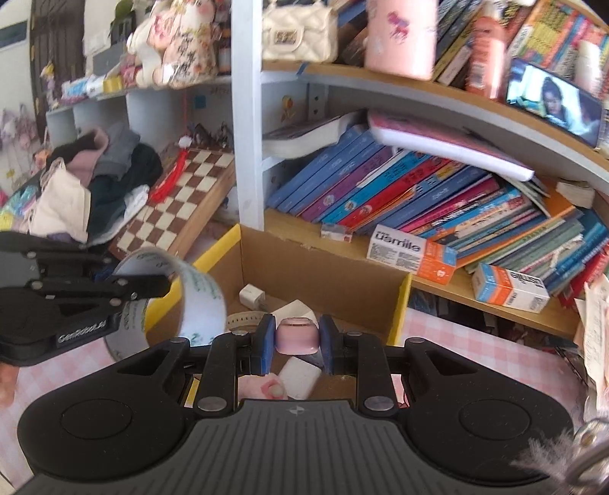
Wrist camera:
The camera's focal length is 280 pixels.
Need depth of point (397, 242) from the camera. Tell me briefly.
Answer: Roughly 17.0 inches.
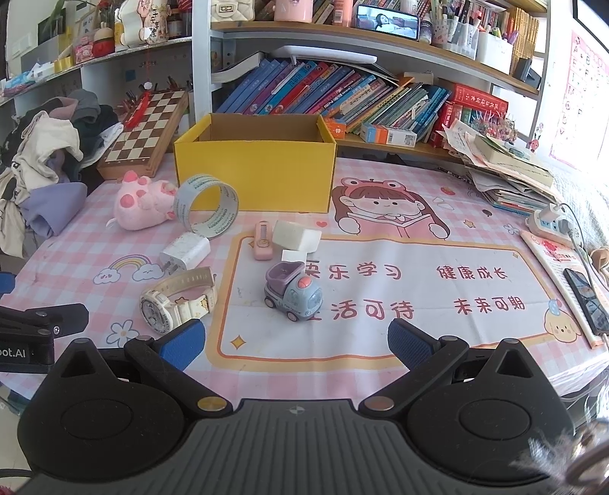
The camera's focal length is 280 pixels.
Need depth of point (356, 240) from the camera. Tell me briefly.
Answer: Roughly 15.9 inches.
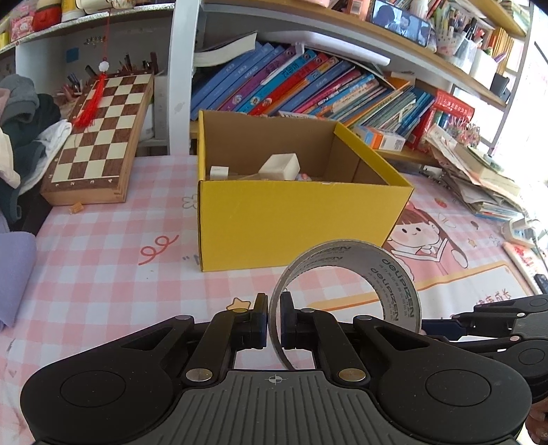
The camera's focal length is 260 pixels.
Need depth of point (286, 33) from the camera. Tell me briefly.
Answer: Roughly 15.4 inches.
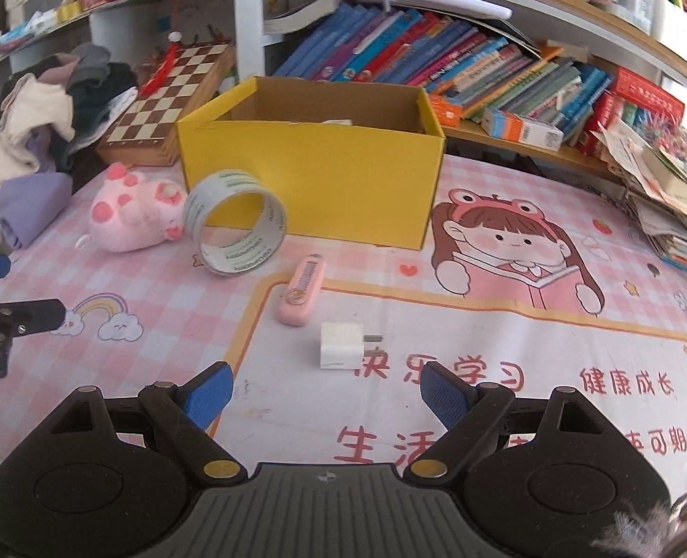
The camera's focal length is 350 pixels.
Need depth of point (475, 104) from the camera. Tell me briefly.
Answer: Roughly 21.4 inches.
